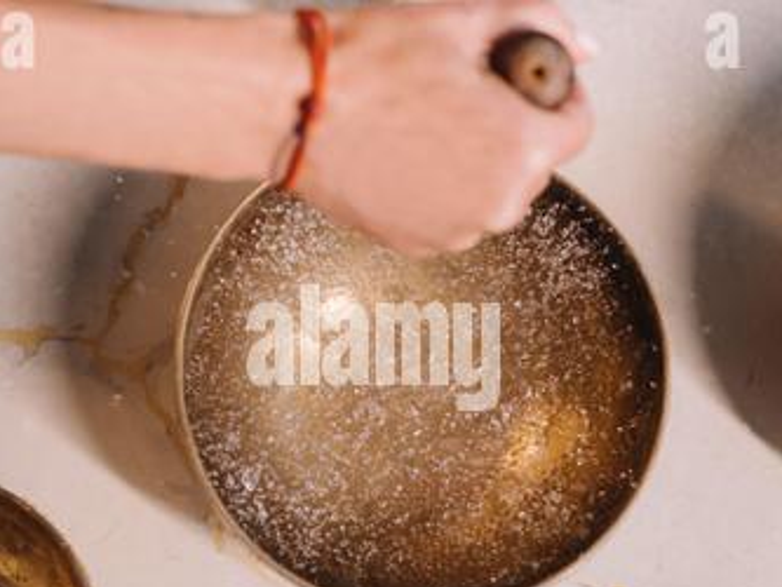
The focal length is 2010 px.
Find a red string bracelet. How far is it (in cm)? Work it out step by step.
Location: (318, 85)
Edges: (292, 189), (320, 12)
Apparent size = √((320 − 292)² + (189 − 12)²) = 179 px
Actual size ≈ 5.7 cm
Depth = focal length × actual size / apparent size = 2010 × 5.7 / 179 = 64.0 cm
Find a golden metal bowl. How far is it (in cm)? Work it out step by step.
Location: (416, 435)
Edges: (181, 407), (661, 402)
Apparent size = √((661 − 181)² + (407 − 402)²) = 480 px
Actual size ≈ 18.4 cm
Depth = focal length × actual size / apparent size = 2010 × 18.4 / 480 = 77.0 cm
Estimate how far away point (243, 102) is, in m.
0.637
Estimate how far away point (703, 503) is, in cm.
80.5
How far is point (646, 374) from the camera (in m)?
0.766
